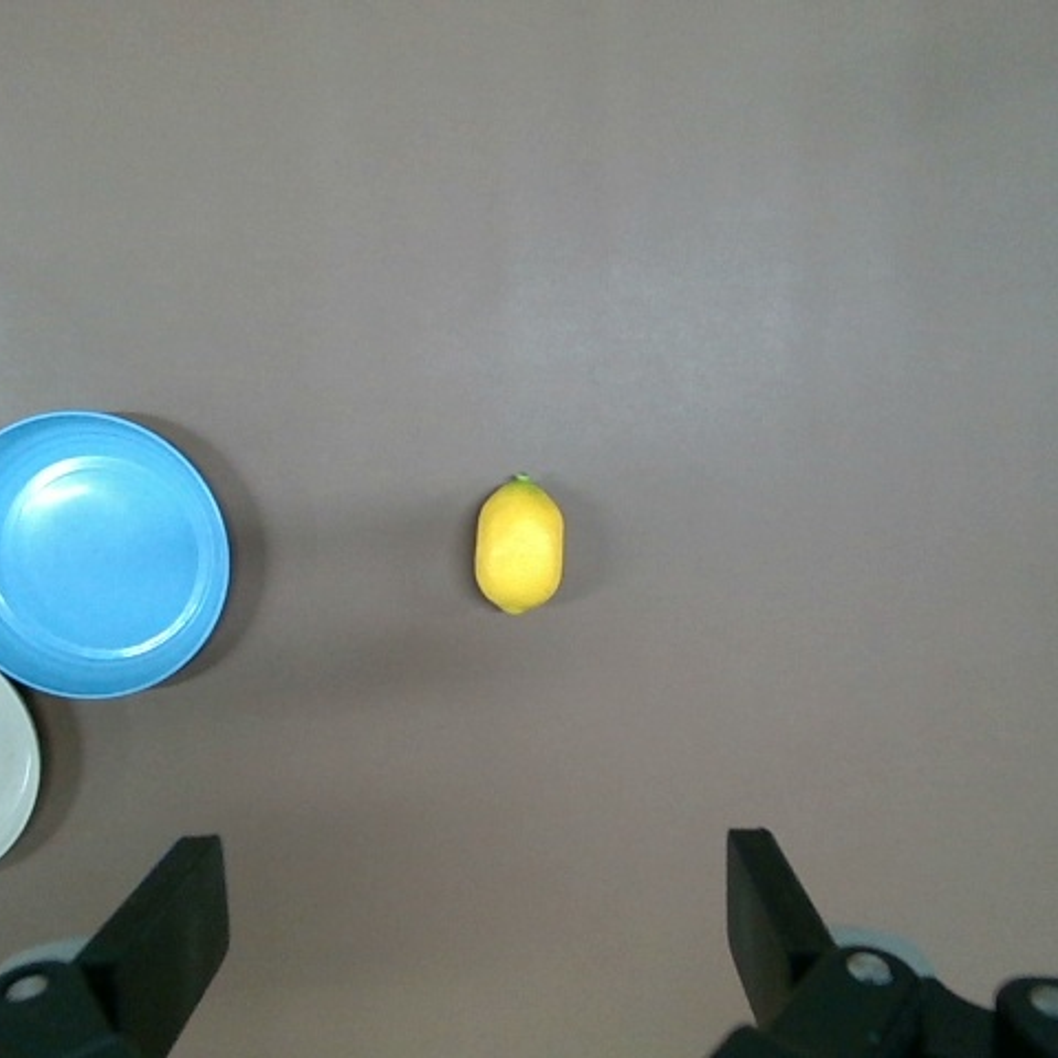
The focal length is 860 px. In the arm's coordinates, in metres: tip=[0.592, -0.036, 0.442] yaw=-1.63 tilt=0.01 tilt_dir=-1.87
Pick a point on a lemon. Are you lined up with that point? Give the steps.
Lemon: pixel (521, 519)
Where the gripper would land: (507, 554)
Offset right in the image: about 0.010 m
Offset up in the image: about 0.023 m
Image right, in the arm's axes = (cos(yaw), sin(yaw)) = (cos(-1.63), sin(-1.63)) = (-0.059, -0.998)
Image up, in the arm's axes = (-sin(yaw), cos(yaw)) = (0.998, -0.059)
Move = offset right * image right + offset up * image up = 0.010 * (-0.059, -0.998) + 0.023 * (0.998, -0.059) = (0.022, -0.011) m
Target = tip + move = (0.592, -0.036) + (0.022, -0.011) = (0.614, -0.047) m
Distance to move = sqrt(0.022^2 + (-0.011)^2) = 0.025 m
Lined up (within 0.02 m)? 0.025 >= 0.02, so no
